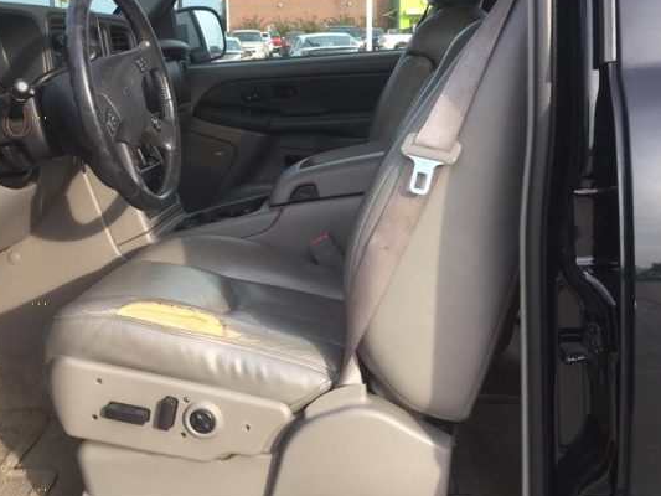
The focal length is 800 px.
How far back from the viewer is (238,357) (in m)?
1.35

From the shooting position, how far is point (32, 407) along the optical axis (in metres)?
2.13

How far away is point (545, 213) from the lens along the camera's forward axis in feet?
3.66

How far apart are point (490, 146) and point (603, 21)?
0.78 feet

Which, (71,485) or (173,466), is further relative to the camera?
(71,485)

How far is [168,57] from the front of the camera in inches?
123

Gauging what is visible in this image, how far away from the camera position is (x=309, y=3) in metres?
3.79

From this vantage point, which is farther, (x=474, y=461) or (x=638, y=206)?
(x=474, y=461)

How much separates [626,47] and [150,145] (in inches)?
51.8

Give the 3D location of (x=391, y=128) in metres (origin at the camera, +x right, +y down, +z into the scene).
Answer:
(0.20, -0.39, 2.61)

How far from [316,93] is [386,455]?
2.35m

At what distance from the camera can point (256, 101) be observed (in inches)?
135

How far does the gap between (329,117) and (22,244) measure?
1.59 m

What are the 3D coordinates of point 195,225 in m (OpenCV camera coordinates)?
(-0.43, -0.07, 2.53)

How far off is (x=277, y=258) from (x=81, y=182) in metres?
0.62

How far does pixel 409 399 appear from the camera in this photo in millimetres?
1306

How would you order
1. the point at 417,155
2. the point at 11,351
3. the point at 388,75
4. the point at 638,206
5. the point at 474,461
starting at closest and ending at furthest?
the point at 638,206 < the point at 417,155 < the point at 474,461 < the point at 11,351 < the point at 388,75

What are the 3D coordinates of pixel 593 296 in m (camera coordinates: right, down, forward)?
(0.34, 0.06, 1.07)

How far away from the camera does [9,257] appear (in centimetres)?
217

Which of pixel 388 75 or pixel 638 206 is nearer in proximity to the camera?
pixel 638 206

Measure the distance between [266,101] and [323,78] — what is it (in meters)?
0.26

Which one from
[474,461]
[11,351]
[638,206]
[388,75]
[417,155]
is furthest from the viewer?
[388,75]

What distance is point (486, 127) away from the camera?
3.95 feet
